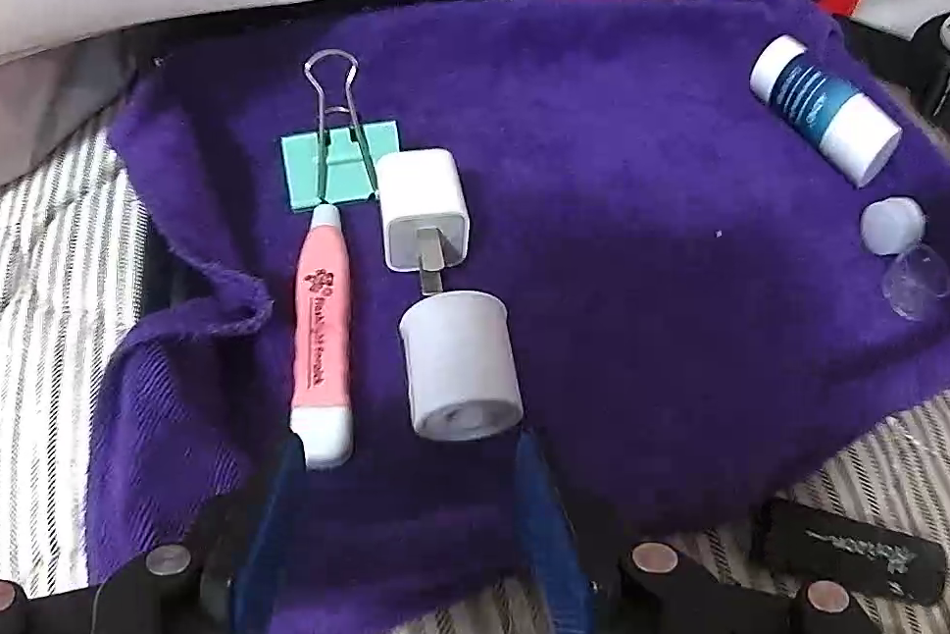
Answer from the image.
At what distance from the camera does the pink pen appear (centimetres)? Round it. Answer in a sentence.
The camera is 17 centimeters from the pink pen.
